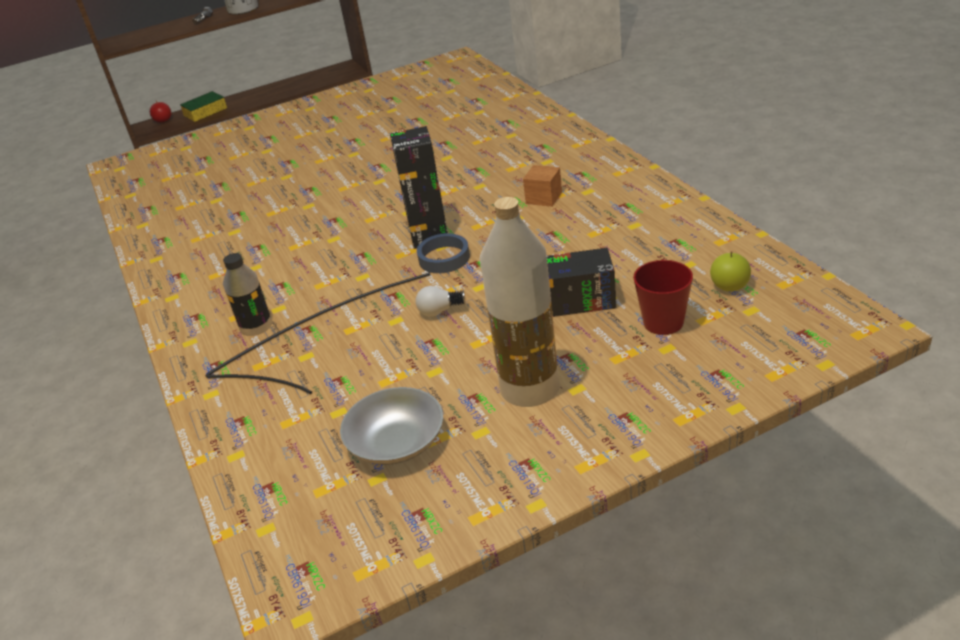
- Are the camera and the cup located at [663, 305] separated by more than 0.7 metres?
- yep
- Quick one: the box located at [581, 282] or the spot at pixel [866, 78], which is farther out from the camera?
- the spot at pixel [866, 78]
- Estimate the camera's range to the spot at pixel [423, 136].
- around 1.58 metres
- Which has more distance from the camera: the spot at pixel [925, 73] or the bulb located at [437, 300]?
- the spot at pixel [925, 73]
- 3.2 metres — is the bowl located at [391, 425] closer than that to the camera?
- yep
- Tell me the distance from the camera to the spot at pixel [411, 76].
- around 2.34 metres
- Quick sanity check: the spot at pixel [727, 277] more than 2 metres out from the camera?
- nope
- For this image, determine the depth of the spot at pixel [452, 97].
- around 2.20 metres
